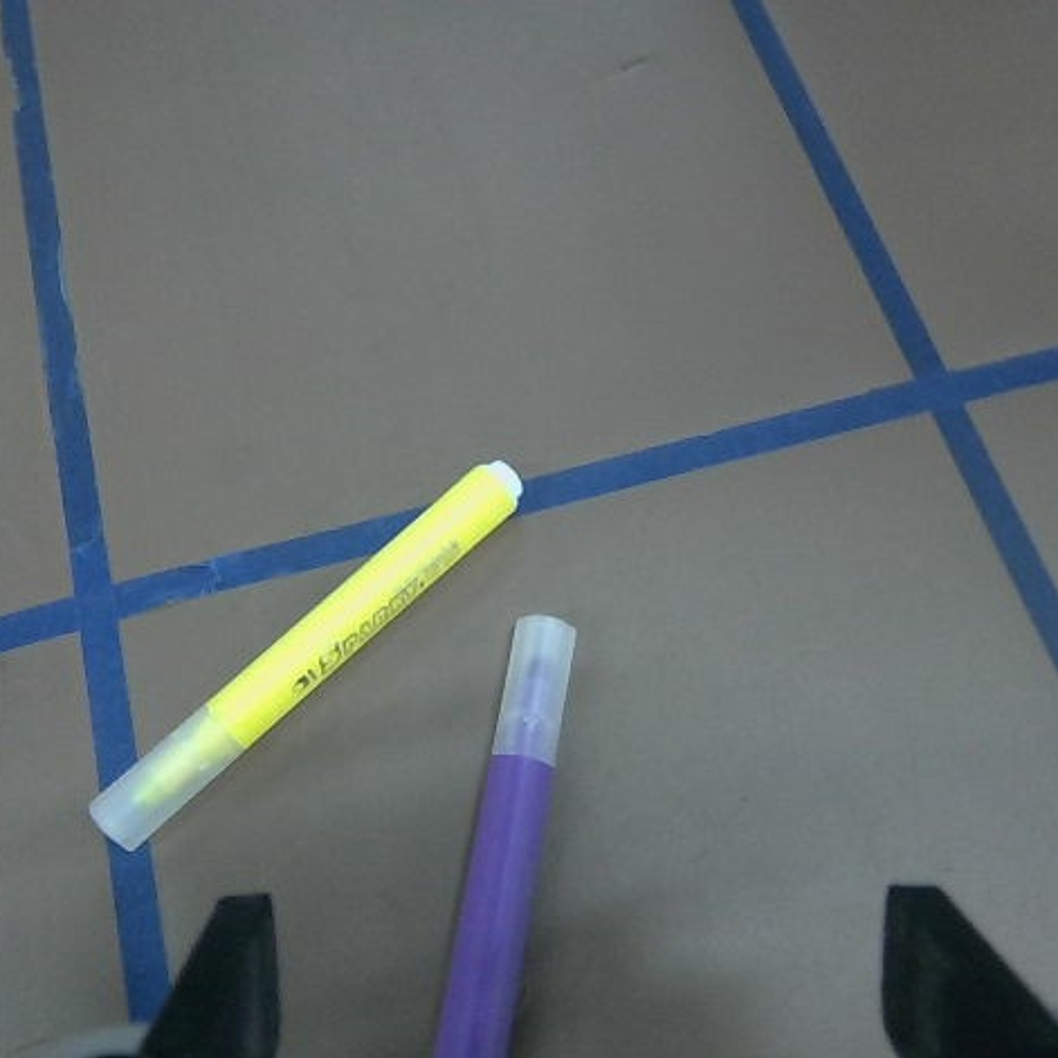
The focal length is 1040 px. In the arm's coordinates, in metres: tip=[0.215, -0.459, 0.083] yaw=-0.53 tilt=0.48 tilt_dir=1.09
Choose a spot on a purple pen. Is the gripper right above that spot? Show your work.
Purple pen: pixel (479, 1000)
Spot straight below the gripper: (559, 925)
Offset right in the image ~ -0.018 m
Offset up in the image ~ -0.015 m
Image right, in the arm's axes = (cos(yaw), sin(yaw)) = (cos(-0.53), sin(-0.53)) = (0.863, -0.506)
Image up, in the arm's axes = (-sin(yaw), cos(yaw)) = (0.506, 0.863)
Move = offset right * image right + offset up * image up = -0.018 * (0.863, -0.506) + (-0.015) * (0.506, 0.863) = (-0.023, -0.004) m
New position = tip + move = (0.215, -0.459) + (-0.023, -0.004) = (0.192, -0.463) m
Distance to move = sqrt((-0.023)**2 + (-0.004)**2) = 0.023 m
Lined up (within 0.02 m)? 0.023 >= 0.02, so no
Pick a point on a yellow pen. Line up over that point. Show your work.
Yellow pen: pixel (331, 634)
Spot straight below the gripper: (559, 925)
Offset right in the image ~ -0.054 m
Offset up in the image ~ 0.067 m
Image right, in the arm's axes = (cos(yaw), sin(yaw)) = (cos(-0.53), sin(-0.53)) = (0.863, -0.506)
Image up, in the arm's axes = (-sin(yaw), cos(yaw)) = (0.506, 0.863)
Move = offset right * image right + offset up * image up = -0.054 * (0.863, -0.506) + 0.067 * (0.506, 0.863) = (-0.013, 0.085) m
New position = tip + move = (0.215, -0.459) + (-0.013, 0.085) = (0.202, -0.374) m
Distance to move = sqrt((-0.013)**2 + 0.085**2) = 0.086 m
Lined up to begin with (within 0.02 m)? 0.086 >= 0.02, so no
